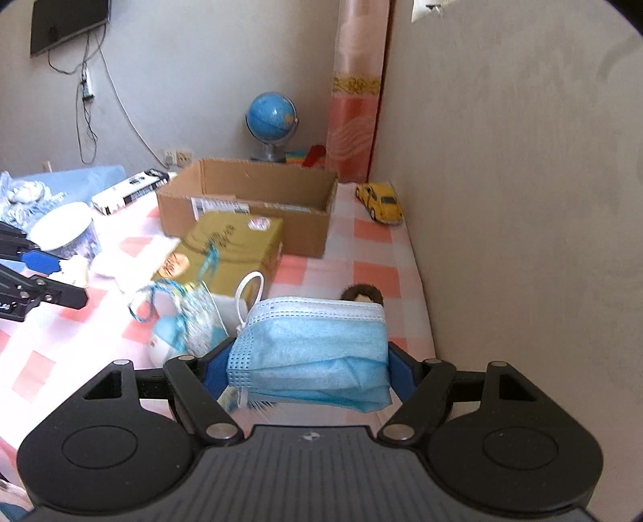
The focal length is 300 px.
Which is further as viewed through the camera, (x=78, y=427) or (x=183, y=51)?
(x=183, y=51)

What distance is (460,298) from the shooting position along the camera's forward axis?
0.247m

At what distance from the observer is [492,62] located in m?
0.182

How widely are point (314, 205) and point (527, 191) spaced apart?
0.338 m

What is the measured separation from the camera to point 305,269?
352mm

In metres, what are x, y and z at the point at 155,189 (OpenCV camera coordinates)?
(-0.301, -0.166, 0.510)

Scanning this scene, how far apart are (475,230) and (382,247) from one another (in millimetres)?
172

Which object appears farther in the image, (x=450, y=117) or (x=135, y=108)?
(x=135, y=108)

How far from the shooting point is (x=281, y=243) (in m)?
0.341

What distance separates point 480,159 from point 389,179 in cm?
41.2

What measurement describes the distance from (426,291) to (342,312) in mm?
235

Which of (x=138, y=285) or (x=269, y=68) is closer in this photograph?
(x=138, y=285)

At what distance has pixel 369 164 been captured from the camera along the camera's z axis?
36.54 inches

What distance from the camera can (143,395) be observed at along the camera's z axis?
0.260 feet

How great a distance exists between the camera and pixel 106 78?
1.041 m

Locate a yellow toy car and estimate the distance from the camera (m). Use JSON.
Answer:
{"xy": [380, 201], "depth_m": 0.444}

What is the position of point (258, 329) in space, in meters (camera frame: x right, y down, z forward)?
(-0.023, 0.024, 0.129)

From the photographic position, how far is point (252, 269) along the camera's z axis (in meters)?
0.253
